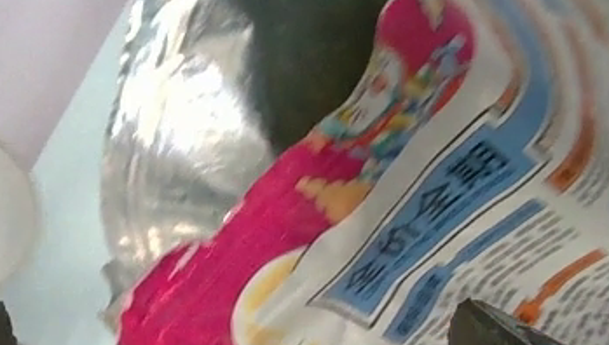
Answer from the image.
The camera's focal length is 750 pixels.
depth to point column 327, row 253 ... 22.3 centimeters.
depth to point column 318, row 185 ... 20.6 centimeters.
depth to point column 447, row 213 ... 24.0 centimeters.
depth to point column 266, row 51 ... 30.2 centimeters.
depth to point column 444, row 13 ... 20.3 centimeters.
